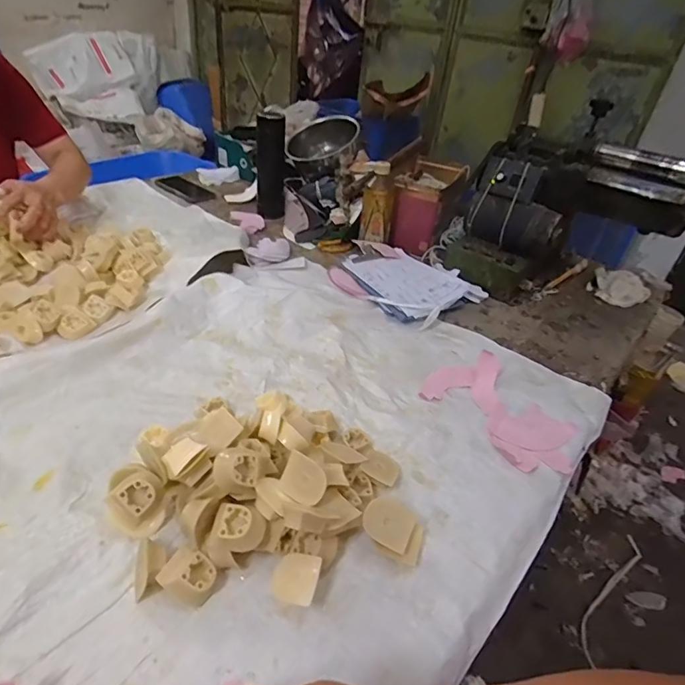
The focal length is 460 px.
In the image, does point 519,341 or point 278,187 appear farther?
point 278,187

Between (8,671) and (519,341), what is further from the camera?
(519,341)

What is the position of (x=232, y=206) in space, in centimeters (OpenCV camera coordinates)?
(-27.2, -33.5, 114.1)

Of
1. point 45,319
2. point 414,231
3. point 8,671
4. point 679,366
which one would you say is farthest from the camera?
point 679,366

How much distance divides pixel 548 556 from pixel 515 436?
82.0 centimetres

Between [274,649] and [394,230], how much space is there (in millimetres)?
833

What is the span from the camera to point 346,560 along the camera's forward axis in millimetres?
448

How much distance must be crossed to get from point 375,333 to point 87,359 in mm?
424

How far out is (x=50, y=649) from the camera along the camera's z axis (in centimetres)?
36.5

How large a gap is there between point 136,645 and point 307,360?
408mm

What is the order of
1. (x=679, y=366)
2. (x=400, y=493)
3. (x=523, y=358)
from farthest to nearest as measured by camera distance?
(x=679, y=366) > (x=523, y=358) > (x=400, y=493)

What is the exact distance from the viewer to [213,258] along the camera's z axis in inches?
32.74

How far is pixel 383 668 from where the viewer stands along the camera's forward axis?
383 millimetres

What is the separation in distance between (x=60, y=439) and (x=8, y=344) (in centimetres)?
21.2

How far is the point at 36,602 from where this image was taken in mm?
386

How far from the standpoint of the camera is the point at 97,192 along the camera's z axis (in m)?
1.057

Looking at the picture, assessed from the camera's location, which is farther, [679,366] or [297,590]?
[679,366]

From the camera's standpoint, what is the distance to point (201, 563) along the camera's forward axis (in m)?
0.409

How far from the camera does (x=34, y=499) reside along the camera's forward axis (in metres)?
0.453

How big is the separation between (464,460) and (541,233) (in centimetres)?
48.8

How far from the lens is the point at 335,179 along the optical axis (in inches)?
43.70

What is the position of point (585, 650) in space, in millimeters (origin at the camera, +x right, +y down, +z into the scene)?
(553, 704, 1031)

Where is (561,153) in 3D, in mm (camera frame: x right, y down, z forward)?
(393, -340, 852)
